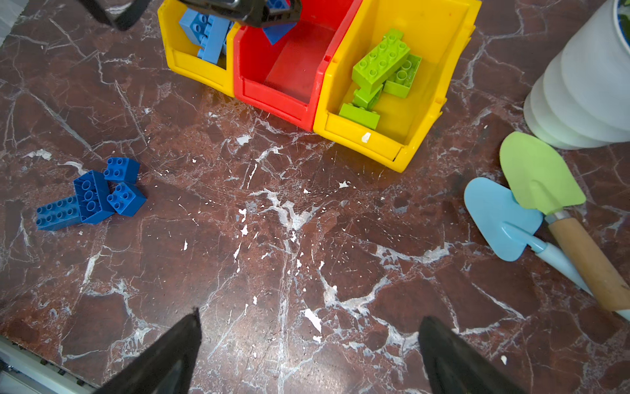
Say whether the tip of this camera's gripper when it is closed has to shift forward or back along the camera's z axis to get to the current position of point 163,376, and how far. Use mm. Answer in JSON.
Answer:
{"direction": "back", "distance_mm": 23}

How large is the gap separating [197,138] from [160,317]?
9.11 inches

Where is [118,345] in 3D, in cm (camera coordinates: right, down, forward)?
(-23.8, 17.4, 28.1)

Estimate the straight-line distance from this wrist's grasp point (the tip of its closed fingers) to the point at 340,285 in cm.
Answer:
18.3

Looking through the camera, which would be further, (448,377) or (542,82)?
(542,82)

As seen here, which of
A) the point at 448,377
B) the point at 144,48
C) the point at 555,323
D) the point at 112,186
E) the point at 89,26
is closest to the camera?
the point at 448,377

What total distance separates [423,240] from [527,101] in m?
0.207

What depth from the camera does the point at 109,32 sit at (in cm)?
40.3

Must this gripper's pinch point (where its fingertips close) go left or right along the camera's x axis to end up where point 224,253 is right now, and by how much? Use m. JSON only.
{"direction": "left", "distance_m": 0.106}

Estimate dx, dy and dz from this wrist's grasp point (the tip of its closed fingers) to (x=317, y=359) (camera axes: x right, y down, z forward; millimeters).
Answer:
(14, 121, 158)

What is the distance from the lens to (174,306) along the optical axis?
283mm

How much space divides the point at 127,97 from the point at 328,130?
0.345 meters

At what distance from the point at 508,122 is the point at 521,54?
9.9 centimetres

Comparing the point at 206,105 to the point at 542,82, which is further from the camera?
the point at 206,105

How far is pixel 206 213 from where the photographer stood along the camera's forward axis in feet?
1.000

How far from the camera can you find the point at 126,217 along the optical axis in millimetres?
318

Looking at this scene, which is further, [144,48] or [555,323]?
[144,48]

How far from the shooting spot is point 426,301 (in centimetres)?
25.2

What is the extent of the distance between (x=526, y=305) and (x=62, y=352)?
1.846 feet

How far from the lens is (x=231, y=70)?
286mm

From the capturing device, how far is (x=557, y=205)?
9.62 inches

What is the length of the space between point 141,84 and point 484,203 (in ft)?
1.709

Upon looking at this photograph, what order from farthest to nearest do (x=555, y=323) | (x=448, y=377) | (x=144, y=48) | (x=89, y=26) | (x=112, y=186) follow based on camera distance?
(x=89, y=26) > (x=144, y=48) > (x=112, y=186) > (x=555, y=323) > (x=448, y=377)

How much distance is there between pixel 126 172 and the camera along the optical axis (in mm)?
313

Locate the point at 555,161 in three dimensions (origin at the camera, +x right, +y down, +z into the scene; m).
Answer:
(0.293, -0.041, 0.262)

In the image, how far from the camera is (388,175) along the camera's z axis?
0.287 meters

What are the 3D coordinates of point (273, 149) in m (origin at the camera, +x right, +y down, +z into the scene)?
(-0.048, -0.065, 0.315)
